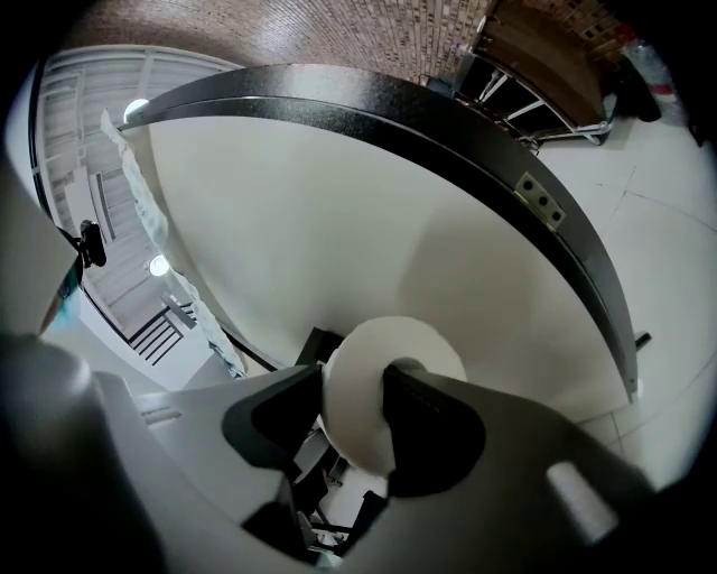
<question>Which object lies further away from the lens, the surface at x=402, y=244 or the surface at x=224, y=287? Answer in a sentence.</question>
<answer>Ranking the surface at x=402, y=244 and the surface at x=224, y=287 by depth, the farther comes out as the surface at x=224, y=287.</answer>
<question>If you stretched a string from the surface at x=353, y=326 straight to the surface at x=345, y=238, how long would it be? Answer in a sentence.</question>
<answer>A string stretched from the surface at x=353, y=326 to the surface at x=345, y=238 would measure 11.5 centimetres.</answer>
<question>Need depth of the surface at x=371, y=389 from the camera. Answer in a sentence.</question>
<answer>The camera is separated from the surface at x=371, y=389 by 8.3 centimetres.</answer>
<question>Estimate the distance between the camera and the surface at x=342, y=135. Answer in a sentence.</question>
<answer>From the lens, the surface at x=342, y=135 is about 7.3 centimetres away.</answer>
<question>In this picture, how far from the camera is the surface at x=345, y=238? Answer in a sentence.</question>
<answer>Relative to the camera, the surface at x=345, y=238 sits at a depth of 11.8 centimetres.</answer>
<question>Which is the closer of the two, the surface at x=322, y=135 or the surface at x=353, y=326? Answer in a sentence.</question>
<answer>In the comparison between the surface at x=322, y=135 and the surface at x=353, y=326, the closer to the camera is the surface at x=322, y=135.</answer>
